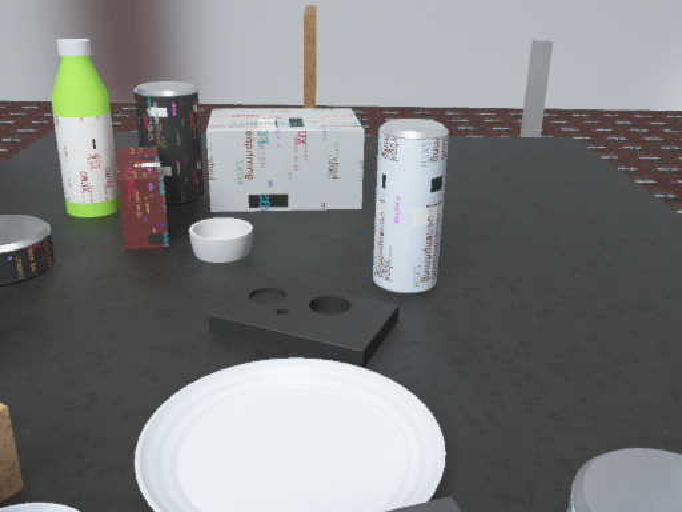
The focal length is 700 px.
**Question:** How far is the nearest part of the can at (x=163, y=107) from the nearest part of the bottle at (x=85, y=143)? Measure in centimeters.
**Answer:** 3cm

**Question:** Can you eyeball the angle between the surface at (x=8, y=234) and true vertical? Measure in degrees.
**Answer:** 90 degrees

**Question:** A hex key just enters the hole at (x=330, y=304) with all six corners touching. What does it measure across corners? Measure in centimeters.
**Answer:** 3cm

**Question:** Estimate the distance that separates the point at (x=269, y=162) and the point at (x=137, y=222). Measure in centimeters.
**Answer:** 16cm

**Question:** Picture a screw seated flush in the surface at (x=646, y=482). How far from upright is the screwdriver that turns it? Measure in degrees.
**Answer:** 0 degrees

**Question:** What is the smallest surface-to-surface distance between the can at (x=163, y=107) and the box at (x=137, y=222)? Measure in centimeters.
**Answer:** 1cm

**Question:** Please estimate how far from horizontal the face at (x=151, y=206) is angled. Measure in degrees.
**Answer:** 90 degrees

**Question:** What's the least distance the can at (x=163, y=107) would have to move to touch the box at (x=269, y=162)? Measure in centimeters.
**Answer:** 1cm

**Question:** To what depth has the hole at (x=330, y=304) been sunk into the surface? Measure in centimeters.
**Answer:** 1cm

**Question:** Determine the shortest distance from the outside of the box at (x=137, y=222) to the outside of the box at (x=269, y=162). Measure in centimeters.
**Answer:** 5cm

